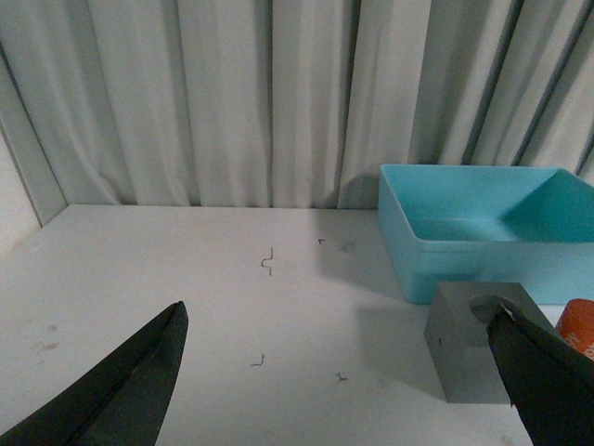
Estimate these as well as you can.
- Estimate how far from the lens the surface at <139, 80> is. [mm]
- ~550 millimetres
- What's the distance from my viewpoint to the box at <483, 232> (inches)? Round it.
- ~25 inches
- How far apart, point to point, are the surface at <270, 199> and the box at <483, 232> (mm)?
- ~375 millimetres
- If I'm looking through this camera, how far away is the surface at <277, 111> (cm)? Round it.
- ~58 centimetres
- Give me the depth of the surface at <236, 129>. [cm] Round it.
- ~60 centimetres
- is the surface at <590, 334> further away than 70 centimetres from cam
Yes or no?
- No
